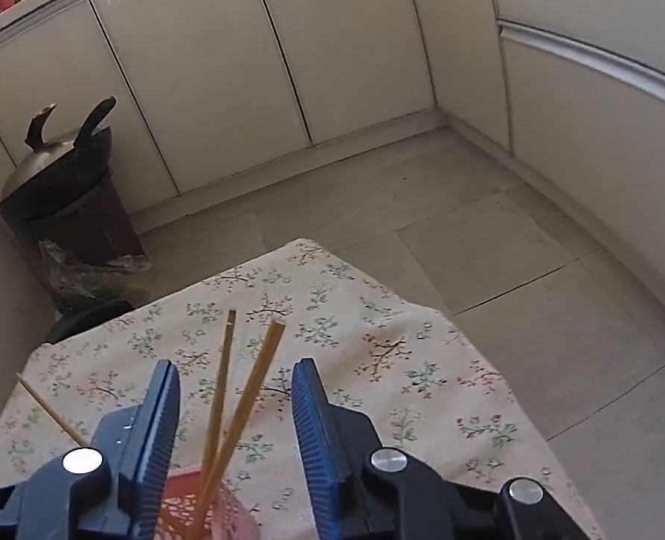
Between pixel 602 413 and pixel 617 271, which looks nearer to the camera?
pixel 602 413

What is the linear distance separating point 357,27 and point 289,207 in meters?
0.532

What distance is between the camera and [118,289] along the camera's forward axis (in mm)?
951

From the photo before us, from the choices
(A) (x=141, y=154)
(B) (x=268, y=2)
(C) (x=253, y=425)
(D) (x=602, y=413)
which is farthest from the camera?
(A) (x=141, y=154)

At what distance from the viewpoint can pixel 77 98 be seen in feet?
3.252

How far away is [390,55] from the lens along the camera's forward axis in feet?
3.877

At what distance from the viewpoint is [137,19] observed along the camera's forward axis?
932 mm

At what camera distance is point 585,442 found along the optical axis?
1.871 feet

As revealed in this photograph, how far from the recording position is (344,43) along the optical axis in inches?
44.38

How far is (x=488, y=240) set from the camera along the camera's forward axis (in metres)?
0.952

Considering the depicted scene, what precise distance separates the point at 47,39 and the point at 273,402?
1.051 metres

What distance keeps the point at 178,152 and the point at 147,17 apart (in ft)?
1.262

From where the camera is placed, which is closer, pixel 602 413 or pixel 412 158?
pixel 602 413

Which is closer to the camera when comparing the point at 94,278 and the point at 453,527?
the point at 453,527

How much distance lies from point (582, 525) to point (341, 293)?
35.9 cm

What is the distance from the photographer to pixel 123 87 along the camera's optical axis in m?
1.019

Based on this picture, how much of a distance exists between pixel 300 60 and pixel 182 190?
49.6cm

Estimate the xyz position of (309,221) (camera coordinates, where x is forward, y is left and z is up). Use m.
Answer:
(1.163, 0.059, 0.123)

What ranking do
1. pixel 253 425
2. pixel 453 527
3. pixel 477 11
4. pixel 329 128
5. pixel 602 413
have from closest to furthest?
1. pixel 453 527
2. pixel 253 425
3. pixel 602 413
4. pixel 477 11
5. pixel 329 128

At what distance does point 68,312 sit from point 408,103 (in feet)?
3.547

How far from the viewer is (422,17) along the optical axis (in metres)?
1.118

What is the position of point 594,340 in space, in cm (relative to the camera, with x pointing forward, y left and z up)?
(69.4, -46.1, -11.9)

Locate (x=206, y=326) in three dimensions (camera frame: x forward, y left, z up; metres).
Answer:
(0.529, 0.149, -0.068)
